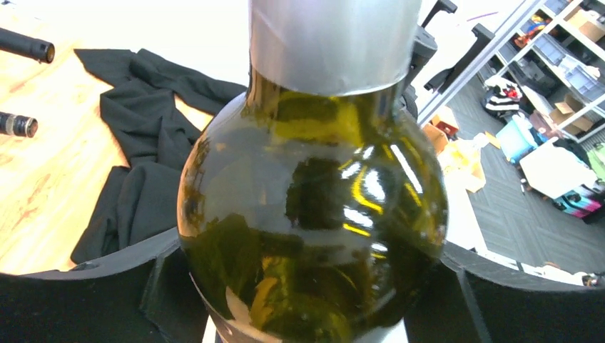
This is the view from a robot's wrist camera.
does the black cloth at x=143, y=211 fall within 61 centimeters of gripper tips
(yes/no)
Yes
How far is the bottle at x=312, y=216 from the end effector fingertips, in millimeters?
Approx. 82 millimeters
